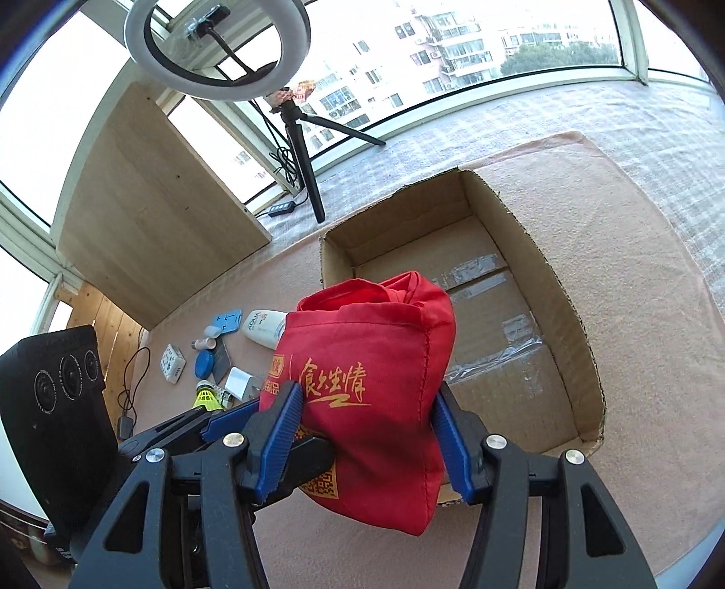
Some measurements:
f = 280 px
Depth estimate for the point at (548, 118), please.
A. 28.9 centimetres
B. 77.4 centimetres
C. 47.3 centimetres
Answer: A.
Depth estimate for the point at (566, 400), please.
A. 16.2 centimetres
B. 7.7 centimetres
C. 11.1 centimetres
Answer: A.
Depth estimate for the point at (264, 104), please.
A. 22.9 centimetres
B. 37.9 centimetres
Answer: B.
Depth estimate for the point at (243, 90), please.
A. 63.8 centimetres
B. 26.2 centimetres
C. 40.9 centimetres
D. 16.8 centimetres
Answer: B.
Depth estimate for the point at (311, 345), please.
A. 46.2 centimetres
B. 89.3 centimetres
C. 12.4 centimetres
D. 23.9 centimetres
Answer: C.
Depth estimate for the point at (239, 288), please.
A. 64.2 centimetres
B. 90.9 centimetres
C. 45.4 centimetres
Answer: C.
